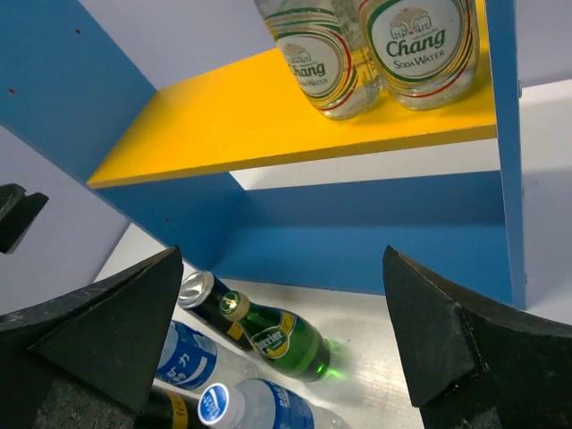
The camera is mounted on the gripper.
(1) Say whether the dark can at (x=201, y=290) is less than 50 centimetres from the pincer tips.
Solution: Yes
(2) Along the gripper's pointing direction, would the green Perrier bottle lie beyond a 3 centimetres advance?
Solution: Yes
